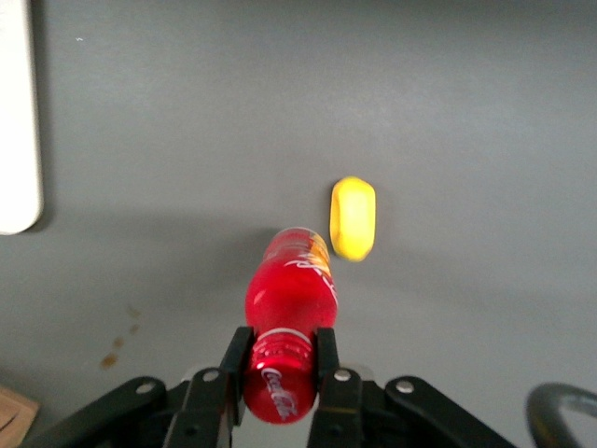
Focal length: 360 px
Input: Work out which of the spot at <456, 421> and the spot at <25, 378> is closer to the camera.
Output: The spot at <456, 421>
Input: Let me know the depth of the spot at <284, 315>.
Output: 154 millimetres
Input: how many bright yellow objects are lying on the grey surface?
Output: one
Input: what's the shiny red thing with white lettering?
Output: a Coke bottle
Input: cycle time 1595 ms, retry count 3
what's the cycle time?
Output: 1595 ms
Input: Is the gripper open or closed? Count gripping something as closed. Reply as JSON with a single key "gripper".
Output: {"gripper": "closed"}
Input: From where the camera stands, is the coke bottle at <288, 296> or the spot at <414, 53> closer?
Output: The coke bottle at <288, 296>
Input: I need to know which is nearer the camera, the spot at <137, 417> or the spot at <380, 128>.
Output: The spot at <137, 417>
